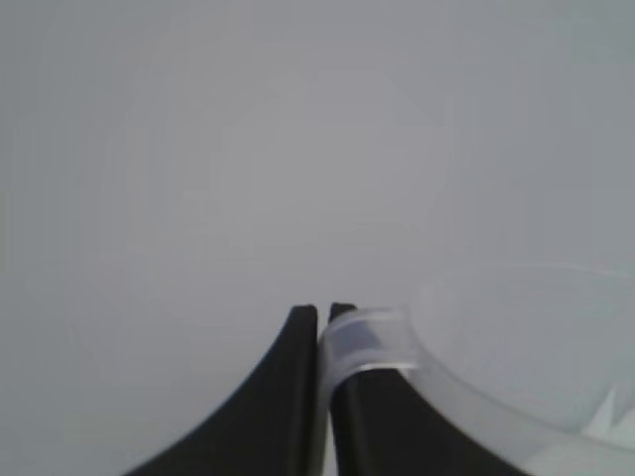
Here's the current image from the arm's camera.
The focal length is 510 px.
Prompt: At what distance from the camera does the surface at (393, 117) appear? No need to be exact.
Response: It's about 35 centimeters away.

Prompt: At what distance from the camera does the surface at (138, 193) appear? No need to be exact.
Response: It's about 34 centimeters away.

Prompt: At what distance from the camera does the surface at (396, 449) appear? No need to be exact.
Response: It's about 7 centimeters away.

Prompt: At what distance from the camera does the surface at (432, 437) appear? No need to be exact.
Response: It's about 7 centimeters away.

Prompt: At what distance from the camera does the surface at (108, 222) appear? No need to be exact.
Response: It's about 34 centimeters away.

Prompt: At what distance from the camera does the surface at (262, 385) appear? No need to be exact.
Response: It's about 8 centimeters away.

